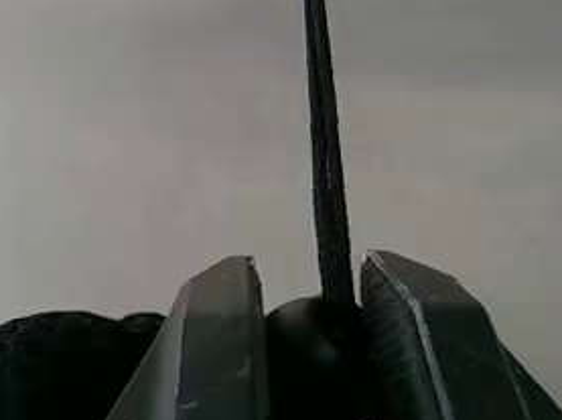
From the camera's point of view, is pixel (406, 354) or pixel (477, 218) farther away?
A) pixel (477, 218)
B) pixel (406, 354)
A
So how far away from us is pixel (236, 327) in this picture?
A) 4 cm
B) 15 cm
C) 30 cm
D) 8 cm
D
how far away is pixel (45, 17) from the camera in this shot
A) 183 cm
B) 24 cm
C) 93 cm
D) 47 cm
B
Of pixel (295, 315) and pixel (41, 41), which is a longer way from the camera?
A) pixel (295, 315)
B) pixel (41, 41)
B
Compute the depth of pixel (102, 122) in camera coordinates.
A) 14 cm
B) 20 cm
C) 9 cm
B
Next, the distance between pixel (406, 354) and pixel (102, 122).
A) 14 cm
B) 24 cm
A
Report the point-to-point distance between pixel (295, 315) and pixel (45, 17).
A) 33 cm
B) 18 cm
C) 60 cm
B
